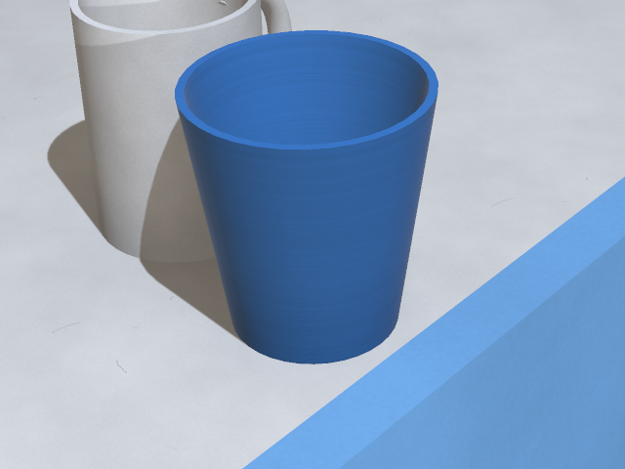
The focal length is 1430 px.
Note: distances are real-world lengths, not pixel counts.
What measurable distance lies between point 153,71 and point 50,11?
27.0 centimetres

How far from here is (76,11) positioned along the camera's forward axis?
1.686 ft

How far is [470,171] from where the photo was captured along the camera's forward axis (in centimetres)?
59.7

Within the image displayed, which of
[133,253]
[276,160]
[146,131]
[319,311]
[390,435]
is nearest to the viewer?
[390,435]

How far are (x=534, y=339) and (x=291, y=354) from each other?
0.266 m

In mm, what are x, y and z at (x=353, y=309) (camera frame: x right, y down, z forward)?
(14, 25, 477)

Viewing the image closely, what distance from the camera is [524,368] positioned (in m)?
0.228

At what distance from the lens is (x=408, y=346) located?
0.216 meters

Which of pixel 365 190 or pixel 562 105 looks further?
pixel 562 105

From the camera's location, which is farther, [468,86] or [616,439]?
[468,86]

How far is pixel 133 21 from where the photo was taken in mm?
559

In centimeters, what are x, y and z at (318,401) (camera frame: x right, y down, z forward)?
(0.2, 5.5, 47.3)

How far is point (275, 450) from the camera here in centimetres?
19.7

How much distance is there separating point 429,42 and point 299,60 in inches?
8.41

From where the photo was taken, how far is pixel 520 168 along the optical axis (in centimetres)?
59.8

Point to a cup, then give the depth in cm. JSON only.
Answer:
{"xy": [310, 204], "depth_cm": 44.4}

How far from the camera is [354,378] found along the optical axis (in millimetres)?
482

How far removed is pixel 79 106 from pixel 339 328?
0.758 feet
